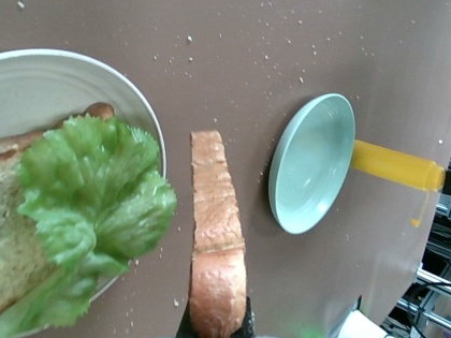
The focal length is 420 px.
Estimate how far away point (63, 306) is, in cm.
28.8
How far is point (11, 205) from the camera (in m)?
0.261
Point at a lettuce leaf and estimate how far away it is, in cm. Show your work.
Position in the image: (99, 201)
Endpoints: (66, 326), (112, 118)
Size in the image = √((112 − 66)² + (326 − 118)²) = 213 px
Physical size ≈ 15.1 cm
Depth = focal length × physical size / size in the image = 420 × 15.1 / 213 = 29.8 cm
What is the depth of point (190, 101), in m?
0.385
